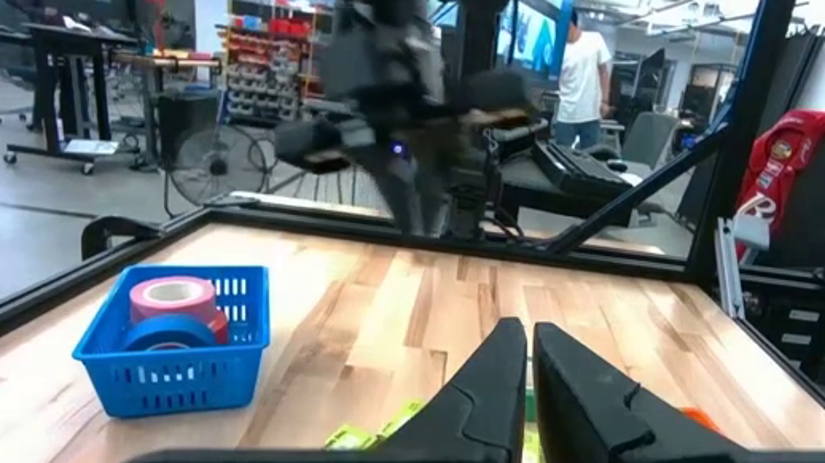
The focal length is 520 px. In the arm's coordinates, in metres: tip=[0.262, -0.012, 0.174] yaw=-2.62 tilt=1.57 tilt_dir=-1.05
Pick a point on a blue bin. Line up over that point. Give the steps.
Blue bin: at (112, 358)
Spot straight below the gripper: below the image
Gap right in the image ≈ -0.237 m
Gap up in the image ≈ 0.196 m
Image right, in the arm's axes = (cos(yaw), sin(yaw)) = (cos(-2.62), sin(-2.62)) = (-0.867, -0.498)
Image up, in the arm's axes = (-sin(yaw), cos(yaw)) = (0.498, -0.867)
Move = gap right × image right + gap up × image up = -0.237 × (-0.867, -0.498) + 0.196 × (0.498, -0.867) = (0.303, -0.052) m
Target = tip + move = (0.262, -0.012) + (0.303, -0.052) = (0.565, -0.064) m
Length of the move = √(0.303² + (-0.052)²) = 0.307 m
Already lined up (within 0.02 m)? 0.307 ≥ 0.02, so no
